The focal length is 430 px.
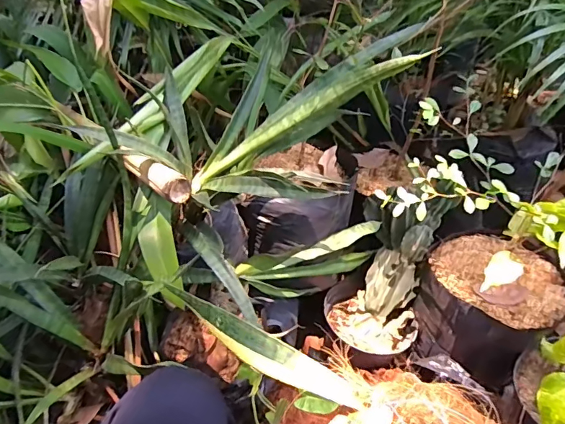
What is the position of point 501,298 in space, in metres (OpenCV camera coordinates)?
(0.356, 0.142, 0.739)

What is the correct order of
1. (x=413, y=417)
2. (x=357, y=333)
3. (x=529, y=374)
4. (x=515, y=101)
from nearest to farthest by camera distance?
1. (x=413, y=417)
2. (x=529, y=374)
3. (x=357, y=333)
4. (x=515, y=101)

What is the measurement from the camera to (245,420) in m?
0.737

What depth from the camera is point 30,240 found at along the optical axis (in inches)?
30.24

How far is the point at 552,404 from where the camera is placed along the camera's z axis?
0.647 meters

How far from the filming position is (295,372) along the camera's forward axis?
16.49 inches

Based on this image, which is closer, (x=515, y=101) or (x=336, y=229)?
(x=336, y=229)

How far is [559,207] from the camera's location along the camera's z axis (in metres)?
0.574

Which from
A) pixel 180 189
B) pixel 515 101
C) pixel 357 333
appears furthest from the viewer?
pixel 515 101

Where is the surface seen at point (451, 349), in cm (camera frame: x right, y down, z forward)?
(29.1, 24.1, 77.6)

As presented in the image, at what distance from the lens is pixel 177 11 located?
0.749 m

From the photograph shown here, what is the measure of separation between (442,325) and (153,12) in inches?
29.37

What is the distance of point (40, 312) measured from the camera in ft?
1.974

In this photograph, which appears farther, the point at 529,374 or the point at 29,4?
the point at 29,4

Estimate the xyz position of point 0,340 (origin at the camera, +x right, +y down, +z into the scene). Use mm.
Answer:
(-457, 209, 646)

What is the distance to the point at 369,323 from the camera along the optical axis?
852 mm

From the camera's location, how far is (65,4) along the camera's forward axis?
74.5 cm

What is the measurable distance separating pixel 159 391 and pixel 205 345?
31.1 cm

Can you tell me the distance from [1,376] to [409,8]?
1011 mm

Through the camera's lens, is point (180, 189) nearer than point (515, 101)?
Yes

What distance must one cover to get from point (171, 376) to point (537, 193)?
0.600 metres

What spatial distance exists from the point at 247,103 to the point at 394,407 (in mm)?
496

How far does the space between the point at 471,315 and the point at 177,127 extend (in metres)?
0.555
